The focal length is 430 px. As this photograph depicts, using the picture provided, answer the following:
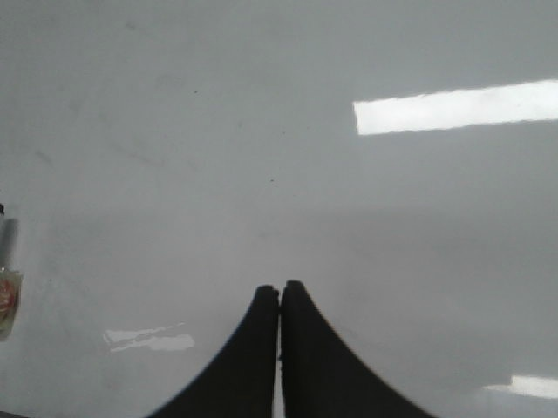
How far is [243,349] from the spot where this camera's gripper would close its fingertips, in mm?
37

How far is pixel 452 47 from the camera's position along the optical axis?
0.259 meters

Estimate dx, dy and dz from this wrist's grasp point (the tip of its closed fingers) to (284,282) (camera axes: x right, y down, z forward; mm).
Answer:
(1, 19, 142)

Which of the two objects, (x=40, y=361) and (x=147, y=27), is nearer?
(x=40, y=361)

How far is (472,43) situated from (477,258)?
0.127 m

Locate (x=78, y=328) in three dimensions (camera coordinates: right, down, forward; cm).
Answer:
(-14.1, 8.9, 29.8)

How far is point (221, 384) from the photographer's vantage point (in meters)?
0.070

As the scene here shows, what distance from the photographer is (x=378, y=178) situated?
25.5cm

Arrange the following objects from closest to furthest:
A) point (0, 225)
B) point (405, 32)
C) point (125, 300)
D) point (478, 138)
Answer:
point (478, 138) < point (405, 32) < point (125, 300) < point (0, 225)

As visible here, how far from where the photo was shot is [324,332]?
87mm

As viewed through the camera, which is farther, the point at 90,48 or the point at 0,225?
the point at 90,48

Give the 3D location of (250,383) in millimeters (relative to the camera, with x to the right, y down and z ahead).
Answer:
(-5, 30, 70)

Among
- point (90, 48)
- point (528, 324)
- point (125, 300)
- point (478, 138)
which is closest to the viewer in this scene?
point (528, 324)

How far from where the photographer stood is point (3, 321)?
0.312m

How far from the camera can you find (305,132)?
278 mm

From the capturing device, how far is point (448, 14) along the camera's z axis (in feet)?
0.867

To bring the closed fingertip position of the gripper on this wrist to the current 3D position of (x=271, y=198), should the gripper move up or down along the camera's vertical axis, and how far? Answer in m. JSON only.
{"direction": "up", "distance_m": 0.033}

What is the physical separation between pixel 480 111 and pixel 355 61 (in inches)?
3.29

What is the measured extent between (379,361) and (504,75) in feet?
0.576

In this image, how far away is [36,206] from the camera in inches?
13.23

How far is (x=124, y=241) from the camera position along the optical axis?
0.995 ft

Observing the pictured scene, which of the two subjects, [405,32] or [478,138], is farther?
[405,32]

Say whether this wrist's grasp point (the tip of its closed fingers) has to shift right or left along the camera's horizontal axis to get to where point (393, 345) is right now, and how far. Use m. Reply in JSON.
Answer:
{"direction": "right", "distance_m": 0.059}

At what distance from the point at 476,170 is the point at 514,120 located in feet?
0.113

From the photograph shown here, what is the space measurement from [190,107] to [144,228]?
0.306ft

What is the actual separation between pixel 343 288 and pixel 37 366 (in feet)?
0.733

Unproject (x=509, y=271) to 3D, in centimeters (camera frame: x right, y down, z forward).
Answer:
(11.7, 3.7, 22.3)
